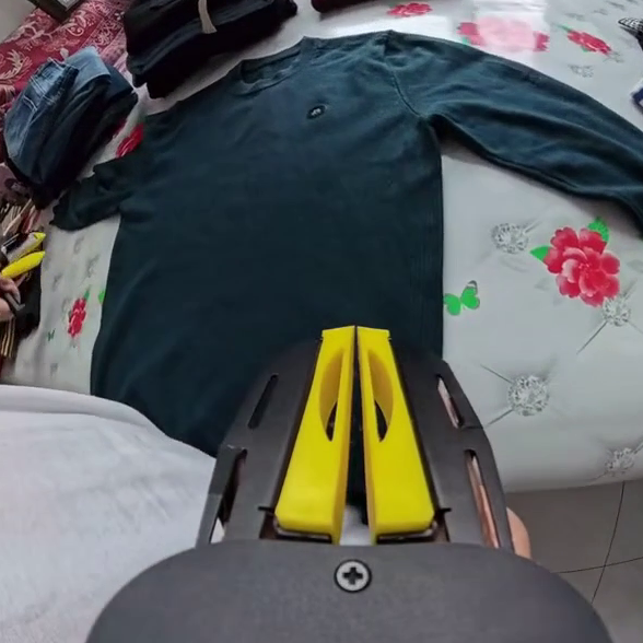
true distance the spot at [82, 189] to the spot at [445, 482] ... 35.4 in
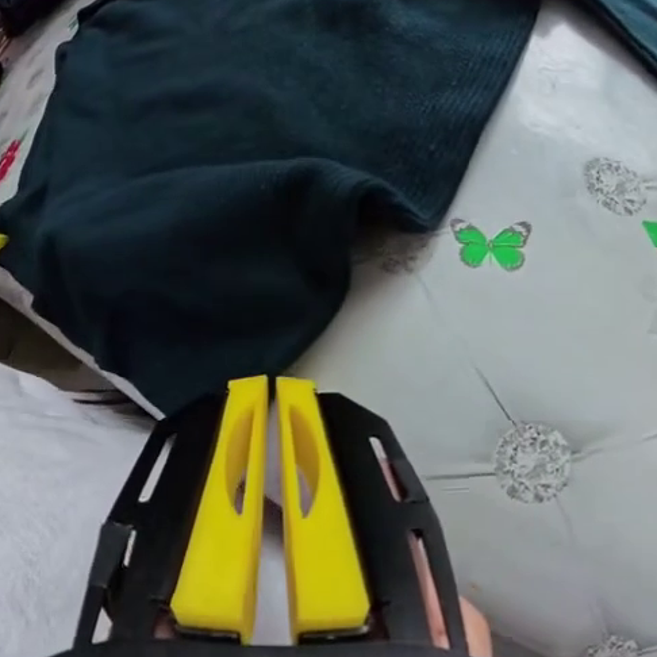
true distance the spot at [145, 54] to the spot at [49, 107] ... 7.1 in
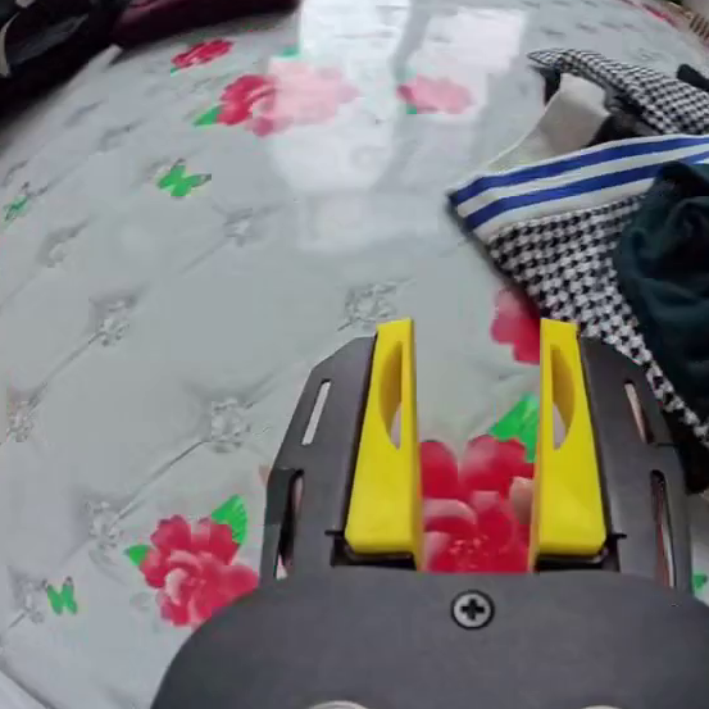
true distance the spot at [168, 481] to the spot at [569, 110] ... 16.6 in
